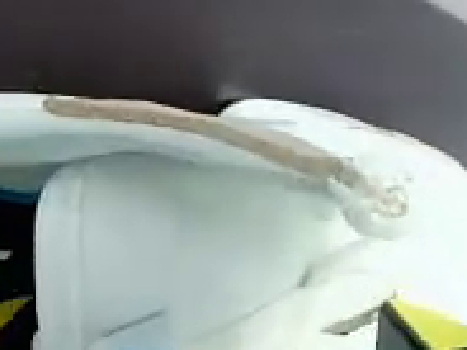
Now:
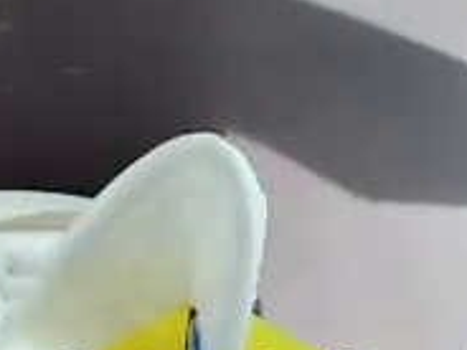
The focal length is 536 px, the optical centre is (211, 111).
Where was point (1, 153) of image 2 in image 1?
[296, 79]
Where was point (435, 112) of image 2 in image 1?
out of view
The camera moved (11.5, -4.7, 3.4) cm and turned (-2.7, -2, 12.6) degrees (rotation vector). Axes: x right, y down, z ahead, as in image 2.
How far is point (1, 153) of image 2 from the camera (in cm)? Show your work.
Match in image 1: (296, 79)
Lens distortion: too large to triangulate
Depth by eye ≈ 18.5 cm
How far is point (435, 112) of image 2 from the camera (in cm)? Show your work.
Match in image 1: out of view, so can't triangulate
Depth by eye ≈ 31.7 cm
